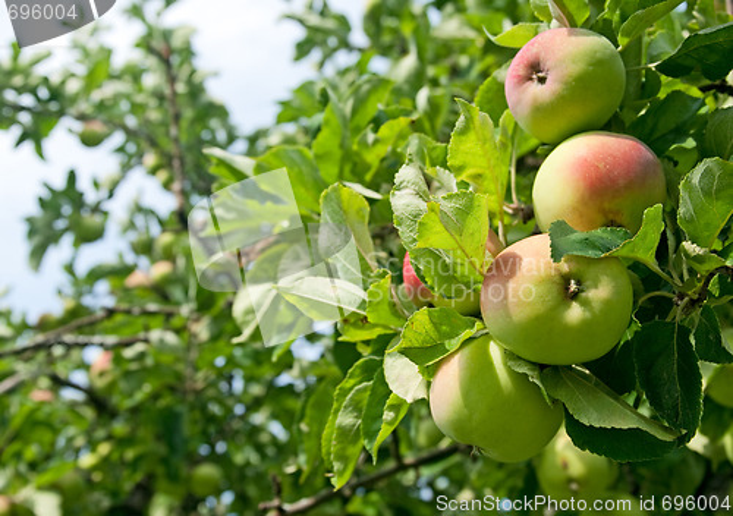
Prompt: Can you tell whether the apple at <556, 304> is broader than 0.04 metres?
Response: yes

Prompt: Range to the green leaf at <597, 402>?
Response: ~0.493 metres

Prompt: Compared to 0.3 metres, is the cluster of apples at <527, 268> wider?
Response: no

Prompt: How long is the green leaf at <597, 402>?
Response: ~0.071 metres

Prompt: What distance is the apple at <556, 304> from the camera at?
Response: ~0.481 metres

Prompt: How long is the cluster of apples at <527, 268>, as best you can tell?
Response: ~0.219 metres

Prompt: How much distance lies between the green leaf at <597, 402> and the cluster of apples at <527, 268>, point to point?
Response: ~0.073 metres

